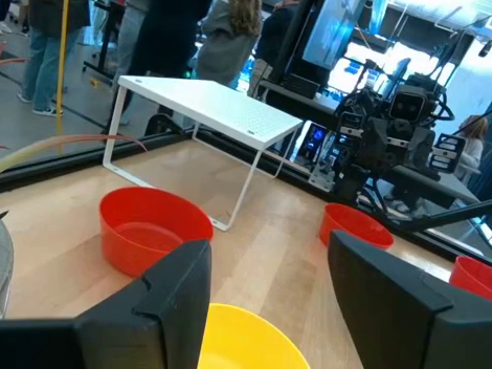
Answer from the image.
1. How far forward is the yellow bowl seen at (x=248, y=338), measured from the fingertips along where the gripper points?
11.1 centimetres
